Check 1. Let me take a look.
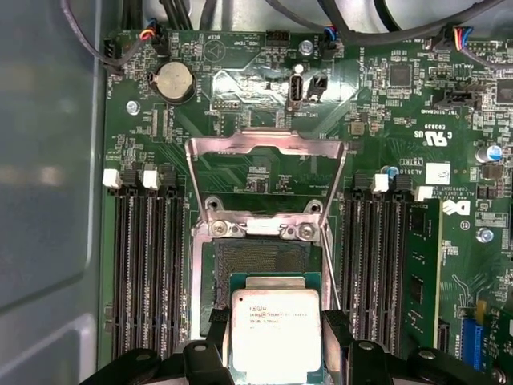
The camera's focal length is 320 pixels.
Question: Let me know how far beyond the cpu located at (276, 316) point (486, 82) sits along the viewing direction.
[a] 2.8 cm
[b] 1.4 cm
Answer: [a] 2.8 cm

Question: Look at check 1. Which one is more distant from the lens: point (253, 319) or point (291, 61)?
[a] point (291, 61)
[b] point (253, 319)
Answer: [a] point (291, 61)

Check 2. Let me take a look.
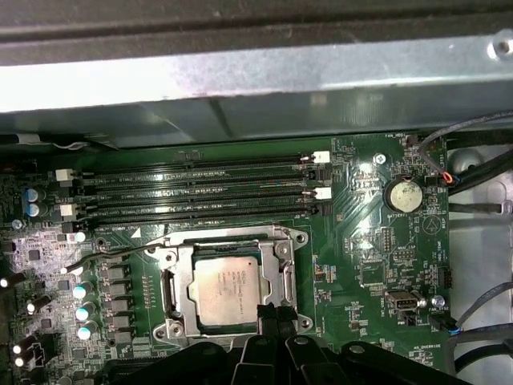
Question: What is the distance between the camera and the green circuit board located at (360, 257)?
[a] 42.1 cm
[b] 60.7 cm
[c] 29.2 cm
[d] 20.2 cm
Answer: [d] 20.2 cm

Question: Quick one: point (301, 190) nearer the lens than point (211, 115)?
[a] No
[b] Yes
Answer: [a] No

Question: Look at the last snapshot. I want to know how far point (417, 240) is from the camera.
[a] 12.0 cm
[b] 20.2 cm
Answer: [b] 20.2 cm

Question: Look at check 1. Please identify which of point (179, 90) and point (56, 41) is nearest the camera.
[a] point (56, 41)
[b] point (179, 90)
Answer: [a] point (56, 41)

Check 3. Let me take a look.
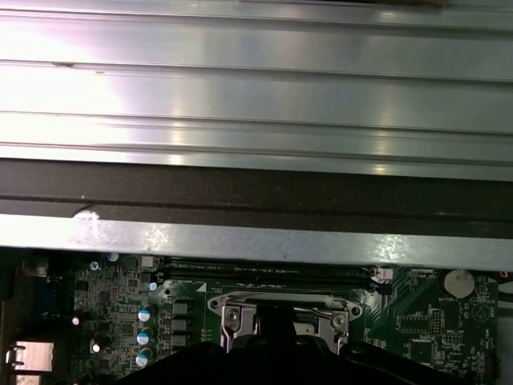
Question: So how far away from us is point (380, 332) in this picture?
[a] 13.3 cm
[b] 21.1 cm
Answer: [b] 21.1 cm

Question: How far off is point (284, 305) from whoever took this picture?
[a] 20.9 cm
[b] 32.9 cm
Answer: [a] 20.9 cm

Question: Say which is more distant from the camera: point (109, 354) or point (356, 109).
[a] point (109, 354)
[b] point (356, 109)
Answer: [b] point (356, 109)

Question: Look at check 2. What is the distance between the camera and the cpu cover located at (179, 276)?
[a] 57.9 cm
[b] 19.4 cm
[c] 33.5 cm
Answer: [b] 19.4 cm

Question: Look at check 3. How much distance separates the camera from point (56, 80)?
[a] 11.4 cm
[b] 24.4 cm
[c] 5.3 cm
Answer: [b] 24.4 cm

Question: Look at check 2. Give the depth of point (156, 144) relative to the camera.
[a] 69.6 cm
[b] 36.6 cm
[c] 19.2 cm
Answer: [c] 19.2 cm

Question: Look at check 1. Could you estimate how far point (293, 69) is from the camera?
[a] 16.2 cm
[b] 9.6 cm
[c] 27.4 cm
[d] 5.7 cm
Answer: [a] 16.2 cm

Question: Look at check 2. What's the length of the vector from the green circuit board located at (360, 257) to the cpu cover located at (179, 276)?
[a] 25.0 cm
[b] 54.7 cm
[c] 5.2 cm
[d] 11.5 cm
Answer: [d] 11.5 cm

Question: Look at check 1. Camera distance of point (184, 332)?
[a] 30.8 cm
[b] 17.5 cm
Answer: [b] 17.5 cm

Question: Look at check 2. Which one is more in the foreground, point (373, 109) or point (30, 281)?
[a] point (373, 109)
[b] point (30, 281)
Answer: [a] point (373, 109)

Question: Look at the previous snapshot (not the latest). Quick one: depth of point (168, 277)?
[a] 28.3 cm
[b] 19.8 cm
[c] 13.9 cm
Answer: [b] 19.8 cm

